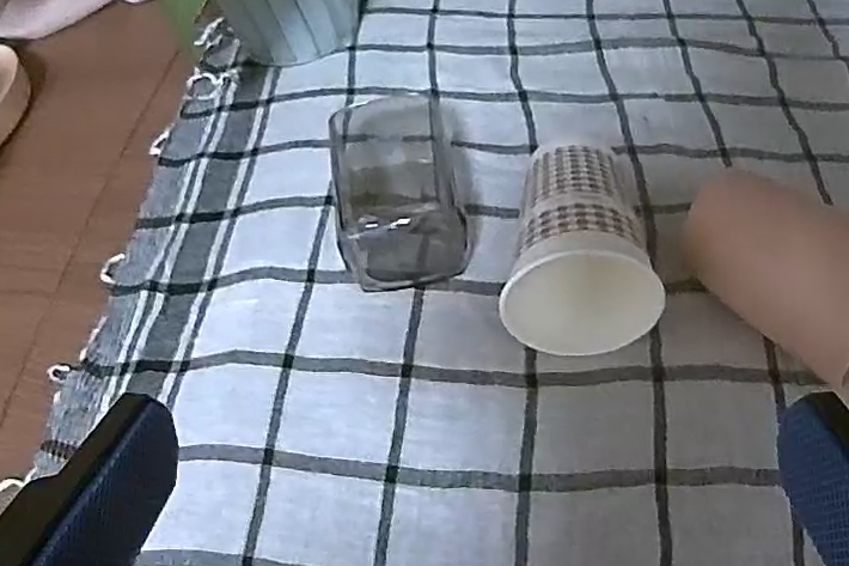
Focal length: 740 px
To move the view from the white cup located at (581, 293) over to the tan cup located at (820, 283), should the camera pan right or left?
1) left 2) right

2) right

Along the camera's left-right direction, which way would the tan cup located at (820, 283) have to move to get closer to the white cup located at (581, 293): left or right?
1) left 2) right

1) left

